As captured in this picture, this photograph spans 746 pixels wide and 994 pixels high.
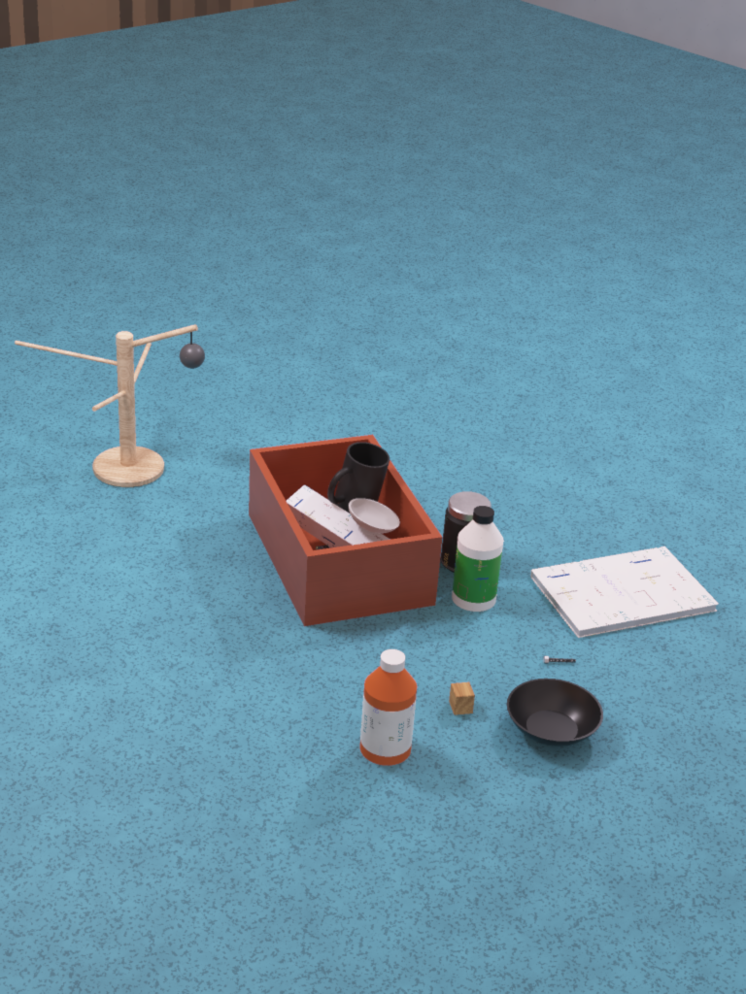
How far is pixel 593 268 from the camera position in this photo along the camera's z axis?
10.814 ft

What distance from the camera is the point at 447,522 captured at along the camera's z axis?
223.5 centimetres

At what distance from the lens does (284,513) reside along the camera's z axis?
216.2 centimetres

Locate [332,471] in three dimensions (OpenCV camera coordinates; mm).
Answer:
(-63, -40, 2367)

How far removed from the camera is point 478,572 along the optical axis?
215.3 centimetres

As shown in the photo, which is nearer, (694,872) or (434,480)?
(694,872)

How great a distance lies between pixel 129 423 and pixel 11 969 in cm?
102.0

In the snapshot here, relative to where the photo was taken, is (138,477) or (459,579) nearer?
(459,579)

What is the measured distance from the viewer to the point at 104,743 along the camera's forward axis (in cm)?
190.4

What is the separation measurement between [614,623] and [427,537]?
298 mm

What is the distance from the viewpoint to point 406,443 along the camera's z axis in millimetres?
2596

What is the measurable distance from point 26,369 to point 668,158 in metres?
1.964

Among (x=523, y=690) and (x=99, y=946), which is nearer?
(x=99, y=946)

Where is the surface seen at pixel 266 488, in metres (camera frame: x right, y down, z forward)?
(-0.158, -0.012, 2.241)

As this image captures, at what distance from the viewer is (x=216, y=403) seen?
2.676 meters

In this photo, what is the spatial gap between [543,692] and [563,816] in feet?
0.702

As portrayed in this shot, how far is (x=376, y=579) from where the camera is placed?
2.134m
